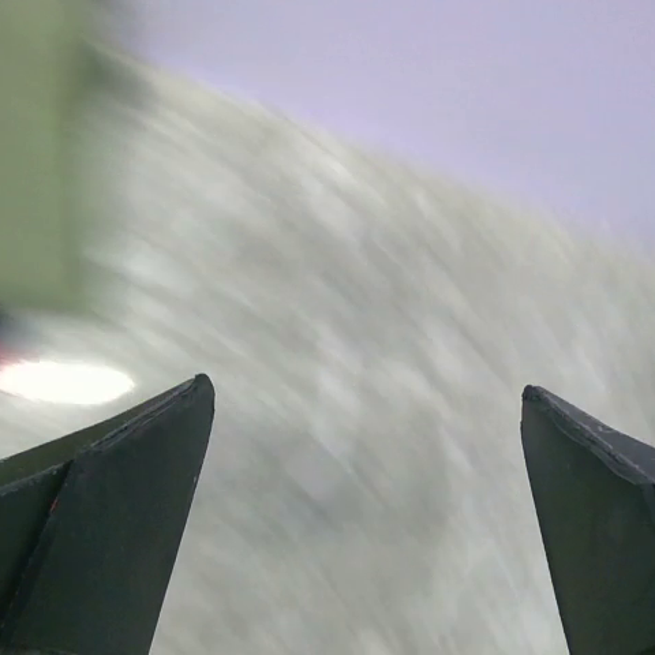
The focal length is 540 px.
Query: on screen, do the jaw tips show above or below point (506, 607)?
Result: Above.
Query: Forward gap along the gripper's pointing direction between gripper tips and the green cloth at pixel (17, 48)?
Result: 24.4 cm.
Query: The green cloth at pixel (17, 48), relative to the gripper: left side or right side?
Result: Left.
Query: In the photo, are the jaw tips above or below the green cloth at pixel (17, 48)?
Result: Below.
